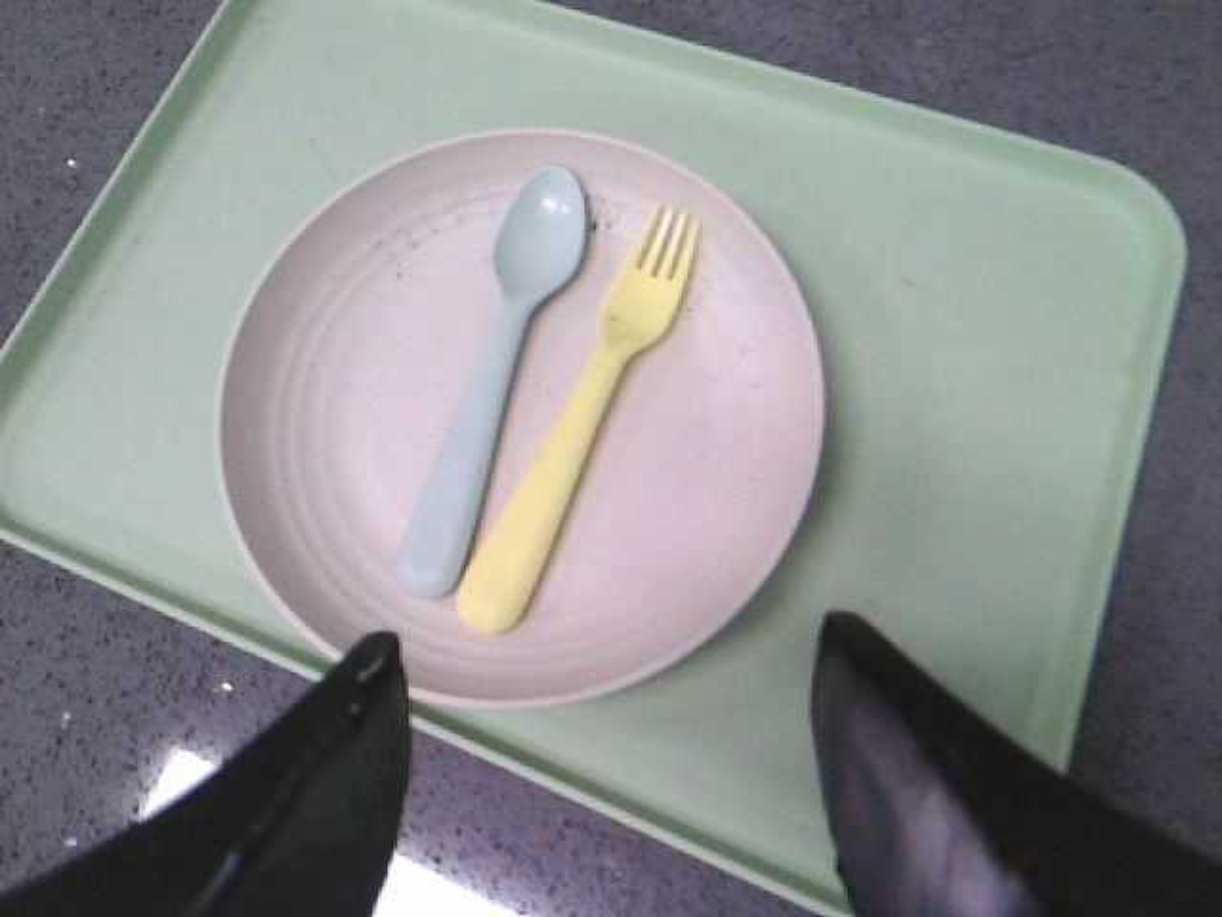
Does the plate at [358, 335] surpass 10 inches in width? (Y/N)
N.
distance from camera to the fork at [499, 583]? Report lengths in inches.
12 inches.
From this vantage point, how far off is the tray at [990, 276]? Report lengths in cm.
33 centimeters.
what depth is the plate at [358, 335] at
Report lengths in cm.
34 centimeters.
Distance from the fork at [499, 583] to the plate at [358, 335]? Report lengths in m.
0.11 meters.
